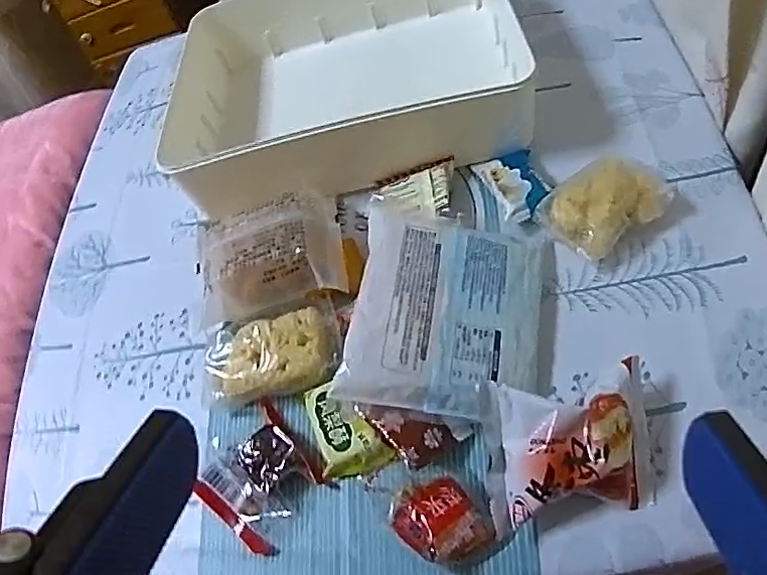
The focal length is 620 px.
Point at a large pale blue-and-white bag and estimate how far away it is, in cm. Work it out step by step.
Pixel: (448, 302)
Edge pixels: (355, 299), (539, 336)
Size in the image = √((539 − 355)² + (336 − 299)²) = 188 px
True size ≈ 12.3 cm
Distance = focal length × true size ÷ size in the image = 620 × 12.3 ÷ 188 = 40.6 cm
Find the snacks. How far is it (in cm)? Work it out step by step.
Pixel: (399, 312)
Edge pixels: (355, 300), (539, 339)
Size in the image = √((539 − 355)² + (339 − 300)²) = 188 px
True size ≈ 12.3 cm
Distance = focal length × true size ÷ size in the image = 620 × 12.3 ÷ 188 = 40.6 cm
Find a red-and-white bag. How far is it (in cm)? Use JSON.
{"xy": [579, 457], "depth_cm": 31.5}
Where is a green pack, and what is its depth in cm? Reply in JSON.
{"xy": [342, 429], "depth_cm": 38.7}
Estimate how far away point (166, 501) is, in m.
0.095
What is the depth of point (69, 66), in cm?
154.2
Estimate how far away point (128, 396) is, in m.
0.445
